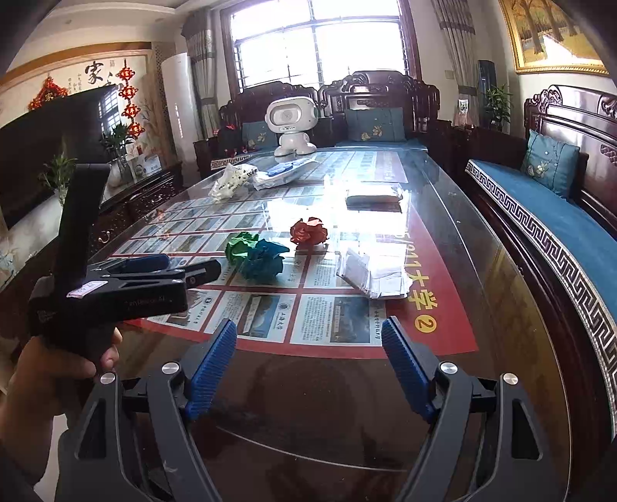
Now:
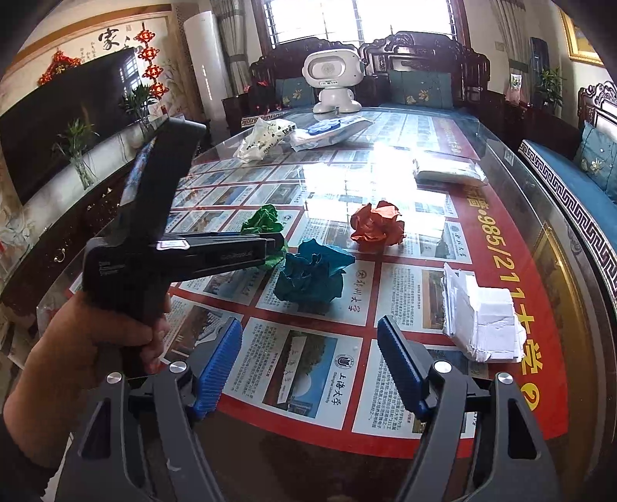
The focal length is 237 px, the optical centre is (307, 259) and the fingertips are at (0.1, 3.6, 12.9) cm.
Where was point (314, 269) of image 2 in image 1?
[264, 254]
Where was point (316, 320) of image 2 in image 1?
[267, 287]
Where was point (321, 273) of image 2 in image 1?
[268, 257]
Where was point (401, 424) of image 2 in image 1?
[322, 337]
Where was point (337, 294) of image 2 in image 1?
[279, 271]
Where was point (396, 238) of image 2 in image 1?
[320, 239]
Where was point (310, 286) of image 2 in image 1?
[262, 265]
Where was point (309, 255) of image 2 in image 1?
[261, 247]
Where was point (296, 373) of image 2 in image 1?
[255, 316]
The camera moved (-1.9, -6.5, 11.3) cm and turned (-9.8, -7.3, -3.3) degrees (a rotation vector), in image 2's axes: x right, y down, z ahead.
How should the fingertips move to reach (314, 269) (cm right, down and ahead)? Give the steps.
Same point in image 1: (264, 254)
Lens distortion: small
With the camera's turn undone = (264, 254) rotated by (9.8, 7.3, 3.3) degrees = (296, 212)
Shift in y = 212 - 269 = -57 px
Pixels from centre = 212 - 259 = -47 px
Depth = (focal length * move down - pixels from centre * move ahead) / shift = (237 * (-6.5) - (-47) * 11.3) / (-57) = (-1540.5 - (-531.1)) / (-57) = -1009.4 / (-57) = 17.7 cm
Right of the camera = (x - centre x) * depth / focal length = (314 - 307) * 17.7 / 237 = 0.5 cm
Down from the camera = (y - centre y) * depth / focal length = (269 - 259) * 17.7 / 237 = 0.7 cm
From the fingertips = (right, down, depth) - fingertips = (0.5, 0.7, 17.7) - (0.1, 3.6, 12.9) = (0.4, -2.9, 4.8) cm
Between the fingers? no
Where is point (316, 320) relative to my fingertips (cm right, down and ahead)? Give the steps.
Same point in image 1: (267, 287)
Lens distortion: small
With the camera's turn undone = (267, 287) rotated by (9.8, 7.3, 3.3) degrees = (297, 245)
Shift in y = 245 - 320 = -75 px
Pixels from centre = 245 - 259 = -14 px
Depth = (focal length * move down - pixels from centre * move ahead) / shift = (237 * (-6.5) - (-14) * 11.3) / (-75) = (-1540.5 - (-158.2)) / (-75) = -1382.3 / (-75) = 18.4 cm
Right of the camera ≈ 0.7 cm
Down from the camera ≈ 4.9 cm
From the fingertips = (right, down, depth) - fingertips = (0.7, 4.9, 18.4) - (0.1, 3.6, 12.9) = (0.6, 1.3, 5.5) cm
Between the fingers? no
